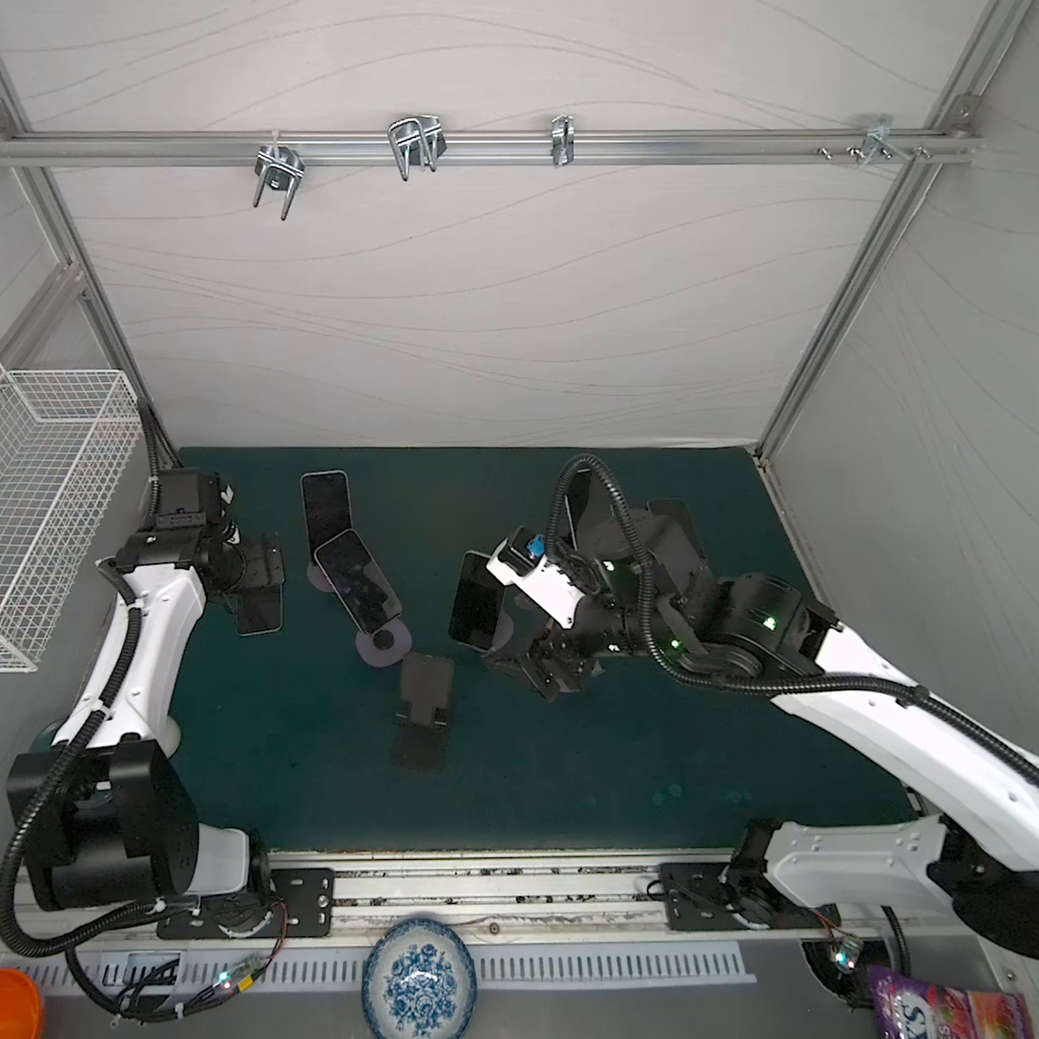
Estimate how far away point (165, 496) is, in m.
0.652
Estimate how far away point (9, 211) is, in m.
0.831
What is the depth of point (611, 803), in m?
0.833
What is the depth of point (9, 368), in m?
0.777
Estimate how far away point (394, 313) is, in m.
1.043
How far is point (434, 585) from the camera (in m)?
0.922
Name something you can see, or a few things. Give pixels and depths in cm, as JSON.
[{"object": "black stand", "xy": [423, 750], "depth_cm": 87.1}, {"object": "aluminium base rail", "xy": [787, 893], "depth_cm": 62.9}, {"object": "white phone", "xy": [597, 537], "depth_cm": 51.3}, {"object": "purple round stand", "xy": [390, 645], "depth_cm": 97.5}]
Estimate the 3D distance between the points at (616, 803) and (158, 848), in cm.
60.7
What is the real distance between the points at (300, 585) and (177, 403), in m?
0.430
